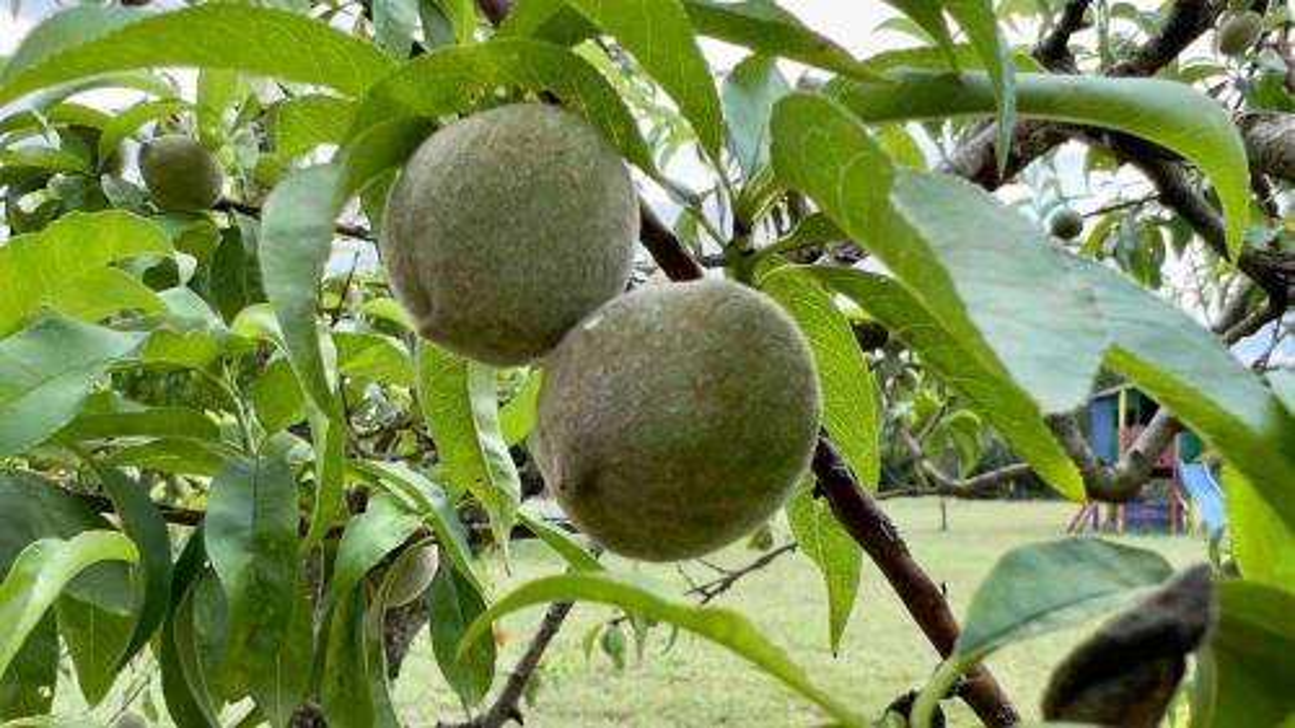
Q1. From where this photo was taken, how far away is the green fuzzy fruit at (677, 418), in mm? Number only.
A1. 359

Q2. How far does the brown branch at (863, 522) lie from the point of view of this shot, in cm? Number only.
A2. 41.1

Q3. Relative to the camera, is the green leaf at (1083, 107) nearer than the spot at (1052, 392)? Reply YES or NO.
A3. NO.

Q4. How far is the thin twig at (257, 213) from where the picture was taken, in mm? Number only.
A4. 681

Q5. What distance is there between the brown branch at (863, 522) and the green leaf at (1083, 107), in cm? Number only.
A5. 9.7

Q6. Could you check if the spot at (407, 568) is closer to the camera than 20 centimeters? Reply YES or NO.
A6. NO.

